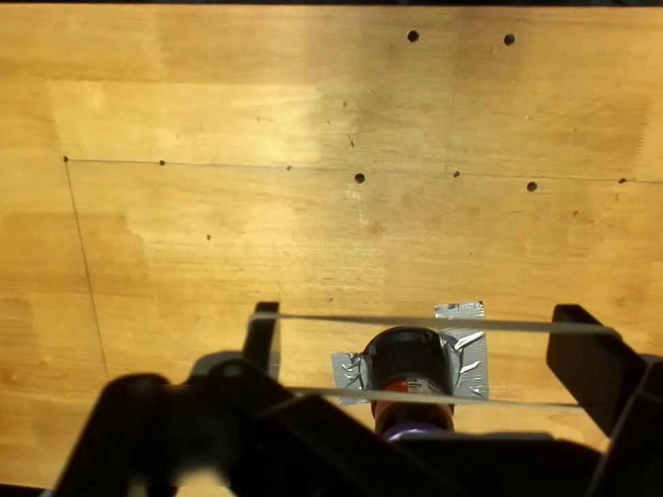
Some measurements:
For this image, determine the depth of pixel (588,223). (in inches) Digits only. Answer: 19
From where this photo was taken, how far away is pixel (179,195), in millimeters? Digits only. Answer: 531
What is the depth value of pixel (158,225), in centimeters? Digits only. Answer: 55
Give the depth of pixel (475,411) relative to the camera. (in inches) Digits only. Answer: 23
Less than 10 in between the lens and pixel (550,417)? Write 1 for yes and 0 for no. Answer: 0
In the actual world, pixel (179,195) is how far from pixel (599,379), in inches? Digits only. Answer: 18
